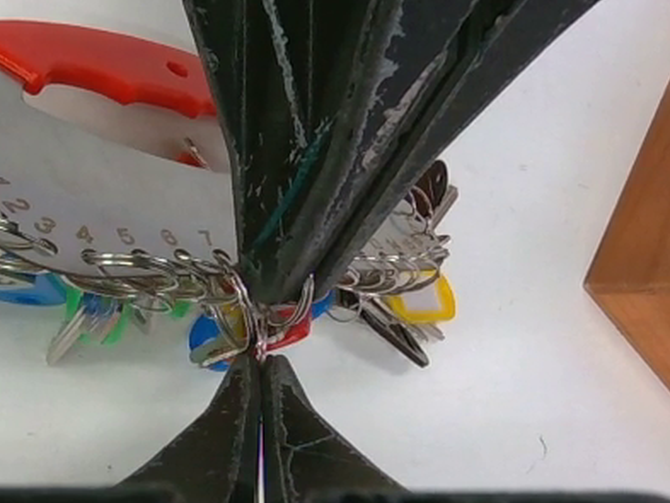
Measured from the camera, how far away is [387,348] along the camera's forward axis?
0.251m

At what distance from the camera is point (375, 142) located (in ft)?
0.328

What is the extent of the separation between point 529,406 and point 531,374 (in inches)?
0.56

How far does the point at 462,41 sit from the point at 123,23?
13.5cm

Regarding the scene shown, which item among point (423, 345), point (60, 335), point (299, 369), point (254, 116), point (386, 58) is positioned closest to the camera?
point (386, 58)

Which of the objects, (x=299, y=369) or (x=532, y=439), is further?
(x=532, y=439)

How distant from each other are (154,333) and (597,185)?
23.3 centimetres

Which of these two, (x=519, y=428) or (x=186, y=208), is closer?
(x=186, y=208)

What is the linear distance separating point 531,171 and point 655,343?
10.9cm

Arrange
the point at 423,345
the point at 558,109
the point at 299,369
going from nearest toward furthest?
the point at 299,369 < the point at 423,345 < the point at 558,109

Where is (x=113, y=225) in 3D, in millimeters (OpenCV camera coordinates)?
(-47, -5, 137)

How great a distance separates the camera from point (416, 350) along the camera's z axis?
24.0cm

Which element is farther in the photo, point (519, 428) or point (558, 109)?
point (558, 109)

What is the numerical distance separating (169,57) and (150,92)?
1.4 cm

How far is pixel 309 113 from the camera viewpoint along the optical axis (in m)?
0.101

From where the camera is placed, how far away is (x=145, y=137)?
18.8 centimetres

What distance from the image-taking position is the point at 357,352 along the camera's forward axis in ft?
0.793

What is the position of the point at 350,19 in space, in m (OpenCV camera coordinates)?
(0.002, -0.030, 0.090)

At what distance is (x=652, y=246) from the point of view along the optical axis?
1.018 feet

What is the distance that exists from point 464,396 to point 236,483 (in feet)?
0.690

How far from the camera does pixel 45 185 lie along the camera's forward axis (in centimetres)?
13.3

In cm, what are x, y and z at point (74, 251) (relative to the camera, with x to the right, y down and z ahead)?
(-5.3, 0.0, 13.1)

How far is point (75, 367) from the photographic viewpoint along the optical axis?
181 mm
